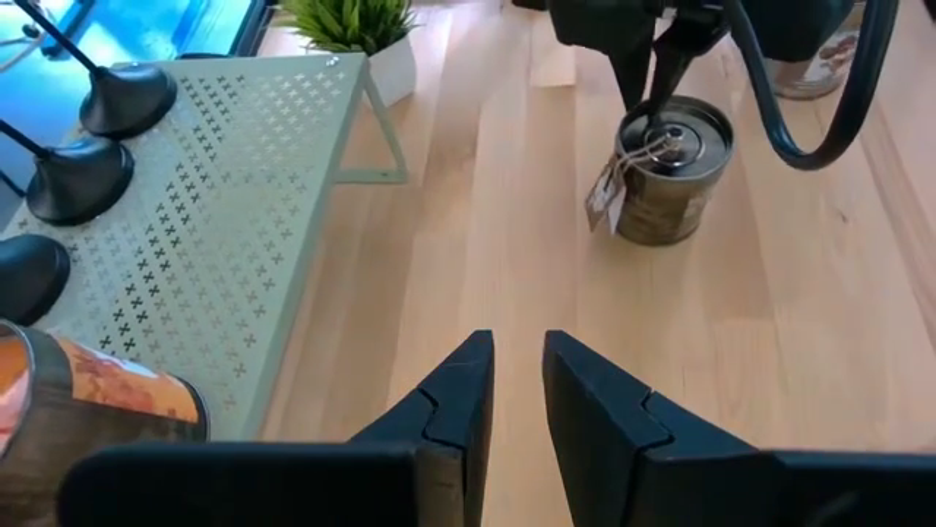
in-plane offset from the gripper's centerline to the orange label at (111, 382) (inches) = left: 5.9 / down: 1.9
